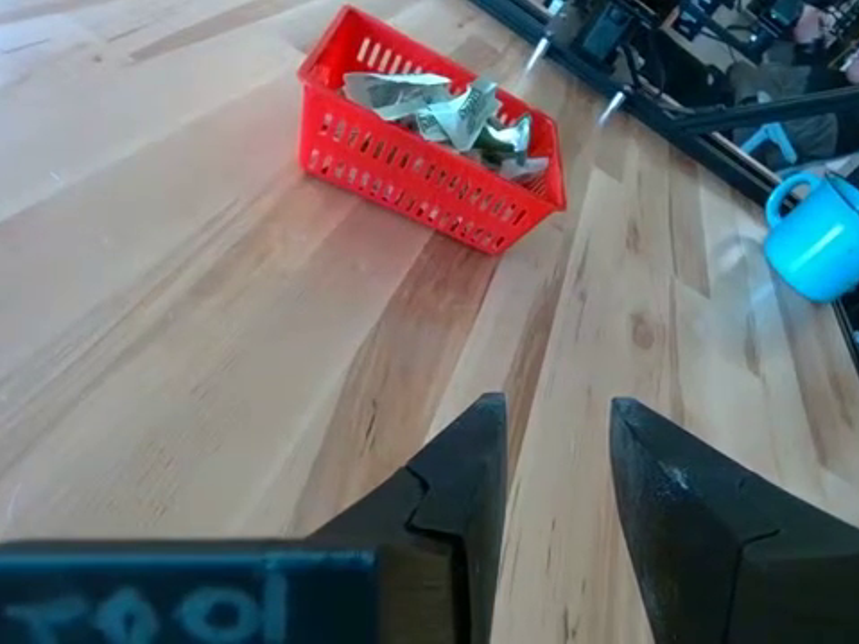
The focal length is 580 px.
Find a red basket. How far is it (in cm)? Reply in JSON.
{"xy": [359, 151], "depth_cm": 30.1}
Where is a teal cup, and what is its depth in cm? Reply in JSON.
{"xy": [838, 237], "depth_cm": 56.3}
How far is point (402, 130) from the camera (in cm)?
28.9
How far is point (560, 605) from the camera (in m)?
0.23
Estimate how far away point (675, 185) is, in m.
0.63
